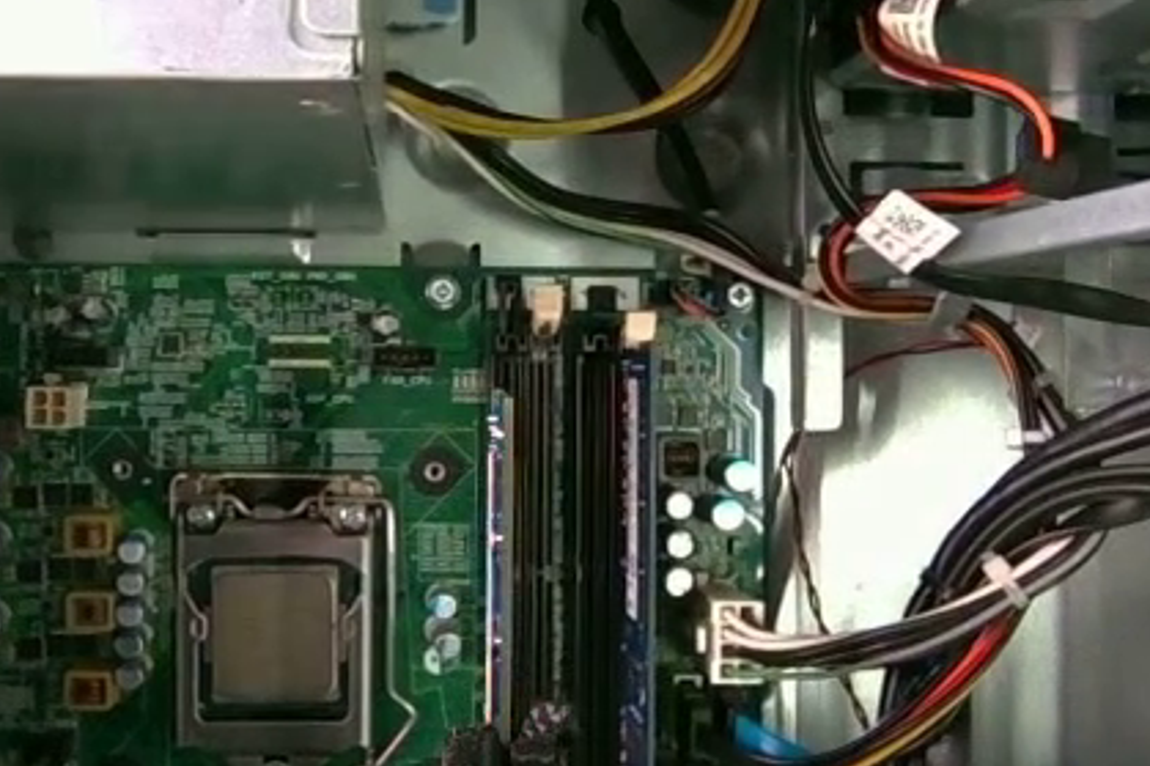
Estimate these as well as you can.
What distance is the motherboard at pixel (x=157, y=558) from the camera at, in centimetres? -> 26.0 cm
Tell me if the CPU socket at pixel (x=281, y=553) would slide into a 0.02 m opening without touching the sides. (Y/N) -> N
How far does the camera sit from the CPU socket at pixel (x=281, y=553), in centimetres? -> 25.6 cm
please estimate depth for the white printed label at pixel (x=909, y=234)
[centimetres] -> 19.6 cm
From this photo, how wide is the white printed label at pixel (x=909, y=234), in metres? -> 0.014 m
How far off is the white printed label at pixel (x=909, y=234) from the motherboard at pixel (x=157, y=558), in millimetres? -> 180 mm
